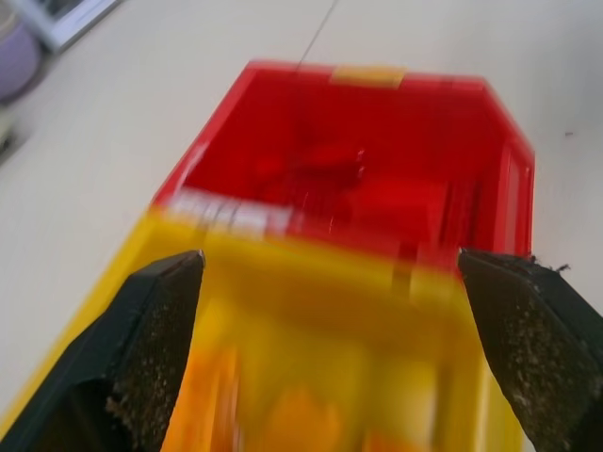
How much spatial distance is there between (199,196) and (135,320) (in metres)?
0.12

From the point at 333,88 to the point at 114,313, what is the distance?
18.5 centimetres

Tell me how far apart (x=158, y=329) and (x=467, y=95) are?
0.609 ft

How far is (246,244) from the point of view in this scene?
0.16m

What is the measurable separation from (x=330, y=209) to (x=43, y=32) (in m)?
0.44

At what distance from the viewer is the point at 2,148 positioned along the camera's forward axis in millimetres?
362

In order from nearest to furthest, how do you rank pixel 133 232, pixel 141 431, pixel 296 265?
pixel 141 431 < pixel 296 265 < pixel 133 232

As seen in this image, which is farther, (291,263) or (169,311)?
(291,263)

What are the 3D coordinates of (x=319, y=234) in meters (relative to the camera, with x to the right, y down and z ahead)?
(0.007, 0.003, 0.153)

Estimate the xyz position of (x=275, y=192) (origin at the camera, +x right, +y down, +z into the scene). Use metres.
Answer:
(-0.017, -0.023, 0.243)

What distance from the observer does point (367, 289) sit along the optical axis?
0.14 metres

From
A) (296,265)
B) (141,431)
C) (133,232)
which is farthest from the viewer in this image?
(133,232)

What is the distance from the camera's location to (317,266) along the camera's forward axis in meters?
0.15

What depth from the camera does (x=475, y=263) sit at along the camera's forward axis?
9.4cm

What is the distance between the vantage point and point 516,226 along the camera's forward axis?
181mm

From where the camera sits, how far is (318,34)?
379mm

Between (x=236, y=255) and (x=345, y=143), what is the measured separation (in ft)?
0.38

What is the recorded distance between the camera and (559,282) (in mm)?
71

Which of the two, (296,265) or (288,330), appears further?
(288,330)

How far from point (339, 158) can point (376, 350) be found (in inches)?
4.93

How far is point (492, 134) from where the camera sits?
196mm

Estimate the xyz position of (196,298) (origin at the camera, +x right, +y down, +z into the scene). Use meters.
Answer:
(-0.027, 0.019, 0.097)

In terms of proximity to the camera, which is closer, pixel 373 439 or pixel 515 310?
pixel 515 310
